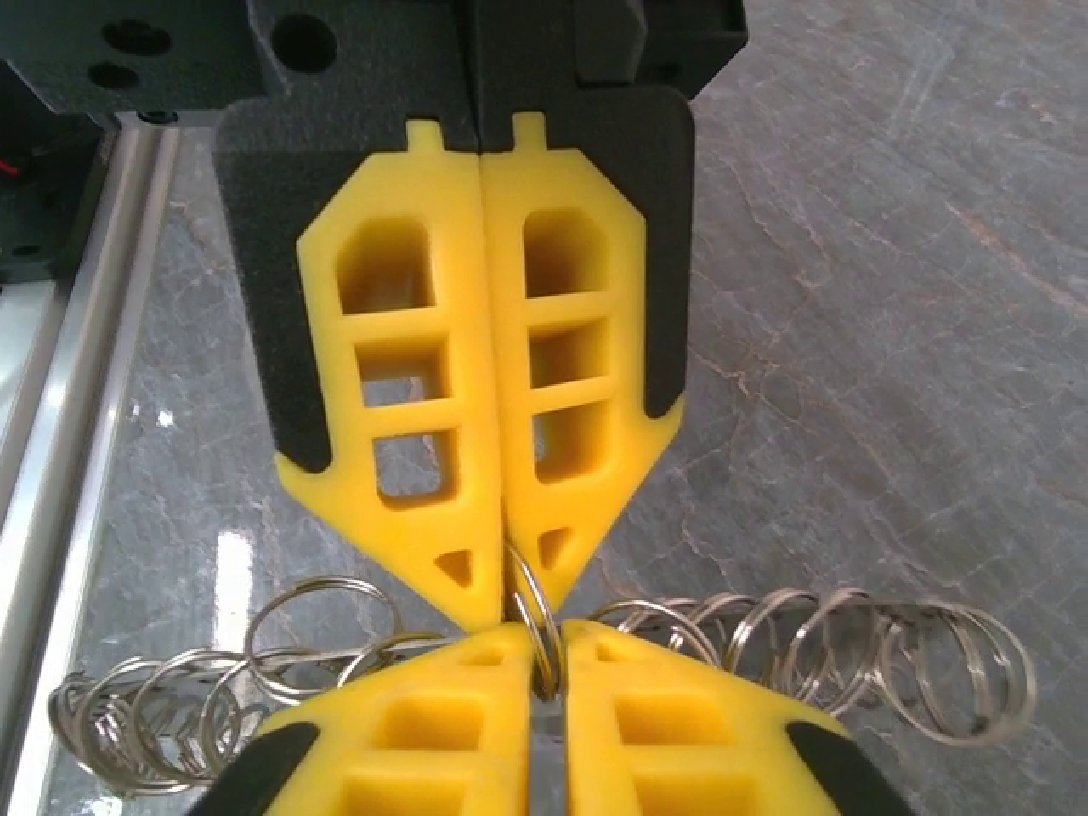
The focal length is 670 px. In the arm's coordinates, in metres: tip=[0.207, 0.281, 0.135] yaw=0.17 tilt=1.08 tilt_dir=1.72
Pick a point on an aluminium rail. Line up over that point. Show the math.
Aluminium rail: pixel (68, 425)
Where the gripper would land: (541, 769)
Gap right in the picture ≈ -0.183 m
Gap up in the picture ≈ 0.116 m
Picture right, in the arm's axes = (cos(yaw), sin(yaw)) = (cos(0.17), sin(0.17)) = (0.986, 0.169)
Picture up, in the arm's axes = (-sin(yaw), cos(yaw)) = (-0.169, 0.986)
Move = gap right × picture right + gap up × picture up = -0.183 × (0.986, 0.169) + 0.116 × (-0.169, 0.986) = (-0.200, 0.083) m
New position = tip + move = (0.207, 0.281) + (-0.200, 0.083) = (0.007, 0.364) m
Distance to move = √((-0.200)² + 0.083²) = 0.217 m
Lined up already (within 0.02 m)? 0.217 ≥ 0.02, so no
